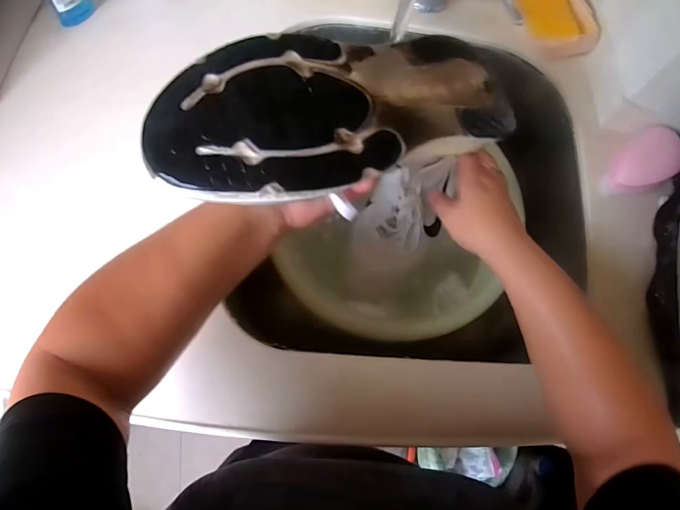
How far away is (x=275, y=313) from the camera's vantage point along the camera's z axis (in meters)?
0.55

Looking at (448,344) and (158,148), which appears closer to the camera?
(158,148)

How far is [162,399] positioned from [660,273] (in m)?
0.52

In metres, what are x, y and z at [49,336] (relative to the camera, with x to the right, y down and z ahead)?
(-0.191, 0.048, 0.248)

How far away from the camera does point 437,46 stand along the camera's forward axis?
0.32 meters

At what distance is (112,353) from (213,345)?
5.21 inches

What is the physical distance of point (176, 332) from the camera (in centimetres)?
29.7

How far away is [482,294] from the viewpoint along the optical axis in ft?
1.76

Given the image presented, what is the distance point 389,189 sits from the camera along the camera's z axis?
0.53 metres

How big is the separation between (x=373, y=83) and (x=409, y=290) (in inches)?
12.49

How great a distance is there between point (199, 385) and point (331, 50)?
292 millimetres

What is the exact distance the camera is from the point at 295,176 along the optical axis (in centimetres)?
23.8

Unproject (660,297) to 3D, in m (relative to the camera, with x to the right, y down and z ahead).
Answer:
(0.342, 0.038, 0.395)

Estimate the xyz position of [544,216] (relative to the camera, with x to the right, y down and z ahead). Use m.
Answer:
(0.257, -0.053, 0.531)

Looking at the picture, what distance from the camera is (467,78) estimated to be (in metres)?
0.33

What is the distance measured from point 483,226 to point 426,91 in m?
0.14

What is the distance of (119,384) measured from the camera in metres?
0.27

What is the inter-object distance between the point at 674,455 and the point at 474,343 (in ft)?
1.16

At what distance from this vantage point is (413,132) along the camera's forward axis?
27.1cm
